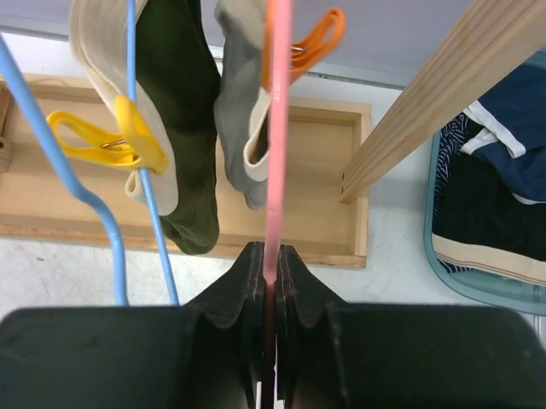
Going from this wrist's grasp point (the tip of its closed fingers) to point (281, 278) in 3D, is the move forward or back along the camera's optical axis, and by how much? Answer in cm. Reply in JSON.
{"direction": "back", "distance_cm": 5.2}

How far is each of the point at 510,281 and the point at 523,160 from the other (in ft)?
0.580

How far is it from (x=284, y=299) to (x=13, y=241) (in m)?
0.554

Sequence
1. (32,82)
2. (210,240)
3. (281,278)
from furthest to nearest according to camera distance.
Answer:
(32,82)
(210,240)
(281,278)

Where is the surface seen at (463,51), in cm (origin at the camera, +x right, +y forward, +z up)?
(10.8, 18.7, 8.5)

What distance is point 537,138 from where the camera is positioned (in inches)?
18.21

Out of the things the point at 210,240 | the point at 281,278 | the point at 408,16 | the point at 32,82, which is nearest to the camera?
the point at 281,278

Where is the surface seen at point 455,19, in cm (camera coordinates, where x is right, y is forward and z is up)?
(24.6, 44.4, 24.7)

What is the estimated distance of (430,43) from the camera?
493 millimetres

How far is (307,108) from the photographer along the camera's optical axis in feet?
1.620

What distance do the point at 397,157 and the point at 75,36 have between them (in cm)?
25.6

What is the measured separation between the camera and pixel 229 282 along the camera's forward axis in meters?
0.095

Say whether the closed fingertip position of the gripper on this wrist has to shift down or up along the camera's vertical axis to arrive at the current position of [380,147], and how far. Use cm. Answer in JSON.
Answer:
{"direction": "up", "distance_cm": 7.3}

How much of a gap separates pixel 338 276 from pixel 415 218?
0.148m

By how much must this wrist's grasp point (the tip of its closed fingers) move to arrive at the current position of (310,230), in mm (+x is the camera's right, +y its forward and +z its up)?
(61, 347, -21)

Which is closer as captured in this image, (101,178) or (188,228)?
(188,228)

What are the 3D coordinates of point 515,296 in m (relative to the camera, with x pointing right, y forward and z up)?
(0.363, 0.493, -0.138)

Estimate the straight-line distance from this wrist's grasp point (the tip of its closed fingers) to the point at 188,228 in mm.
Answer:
113

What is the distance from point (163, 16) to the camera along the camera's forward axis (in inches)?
8.59

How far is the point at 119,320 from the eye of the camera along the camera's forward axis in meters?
0.033

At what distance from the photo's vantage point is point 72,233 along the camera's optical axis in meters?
0.440

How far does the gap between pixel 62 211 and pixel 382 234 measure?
1.565 ft

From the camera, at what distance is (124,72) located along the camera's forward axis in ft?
0.635

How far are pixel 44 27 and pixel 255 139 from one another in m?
0.616

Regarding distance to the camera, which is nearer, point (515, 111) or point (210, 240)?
point (210, 240)

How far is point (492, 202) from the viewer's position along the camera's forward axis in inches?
17.77

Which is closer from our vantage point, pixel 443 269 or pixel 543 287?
pixel 443 269
